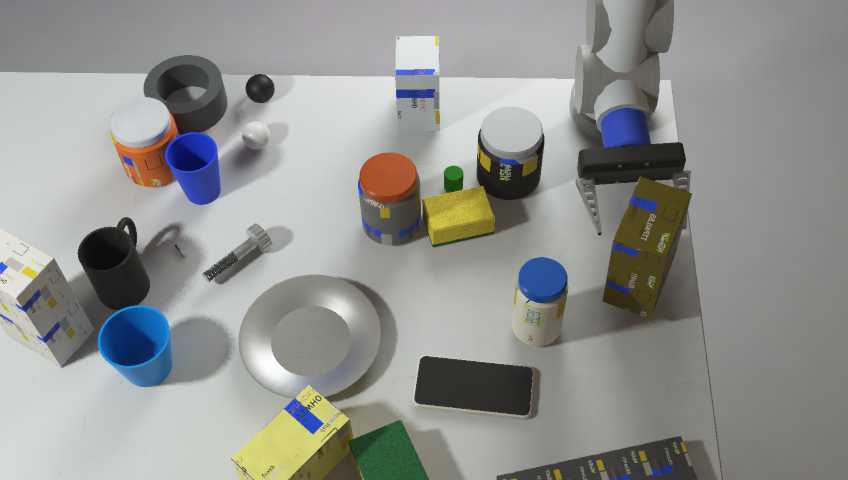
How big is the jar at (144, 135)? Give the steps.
Actual span ≈ 12.4 cm
Edge pixels: (132, 99), (161, 185)
Span in pixels = √((161 − 132)² + (185 − 99)²) = 91 px
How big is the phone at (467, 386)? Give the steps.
Actual span ≈ 14.3 cm
Edge pixels: (415, 381), (532, 393)
Span in pixels = √((532 − 415)² + (393 − 381)²) = 118 px
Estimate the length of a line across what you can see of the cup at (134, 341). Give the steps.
Actual span ≈ 9.6 cm
Edge pixels: (131, 306), (138, 385)
Span in pixels = √((138 − 131)² + (385 − 306)²) = 79 px
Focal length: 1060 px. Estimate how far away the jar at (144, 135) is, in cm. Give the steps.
Depth = focal length × actual span ÷ span in pixels = 1060 × 12.4 ÷ 91 = 144.4 cm
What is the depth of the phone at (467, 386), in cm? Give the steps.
Depth = focal length × actual span ÷ span in pixels = 1060 × 14.3 ÷ 118 = 128.5 cm
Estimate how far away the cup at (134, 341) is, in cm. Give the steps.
Depth = focal length × actual span ÷ span in pixels = 1060 × 9.6 ÷ 79 = 128.8 cm
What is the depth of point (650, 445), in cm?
124.5
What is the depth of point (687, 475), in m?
1.223
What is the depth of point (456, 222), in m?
1.401
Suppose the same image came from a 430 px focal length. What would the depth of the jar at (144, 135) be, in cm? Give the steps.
Depth = focal length × actual span ÷ span in pixels = 430 × 12.4 ÷ 91 = 58.6 cm
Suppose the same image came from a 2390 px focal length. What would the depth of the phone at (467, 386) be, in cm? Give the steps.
Depth = focal length × actual span ÷ span in pixels = 2390 × 14.3 ÷ 118 = 289.6 cm
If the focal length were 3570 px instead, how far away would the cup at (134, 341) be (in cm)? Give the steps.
Depth = focal length × actual span ÷ span in pixels = 3570 × 9.6 ÷ 79 = 433.8 cm
